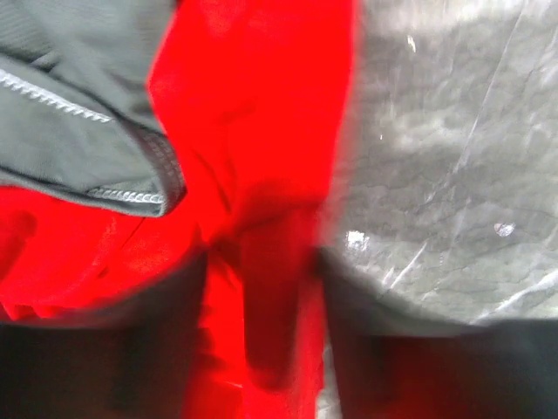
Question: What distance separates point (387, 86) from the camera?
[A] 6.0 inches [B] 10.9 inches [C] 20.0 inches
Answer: [A] 6.0 inches

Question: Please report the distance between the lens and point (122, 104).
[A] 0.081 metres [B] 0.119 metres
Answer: [B] 0.119 metres

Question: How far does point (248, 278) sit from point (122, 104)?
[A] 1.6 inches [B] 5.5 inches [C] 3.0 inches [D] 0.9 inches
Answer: [C] 3.0 inches

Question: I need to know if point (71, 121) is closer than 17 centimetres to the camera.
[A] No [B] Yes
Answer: [B] Yes

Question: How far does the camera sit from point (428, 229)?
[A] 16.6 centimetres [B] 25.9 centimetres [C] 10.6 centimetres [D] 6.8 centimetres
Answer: [A] 16.6 centimetres

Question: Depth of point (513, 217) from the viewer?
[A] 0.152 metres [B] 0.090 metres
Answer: [A] 0.152 metres

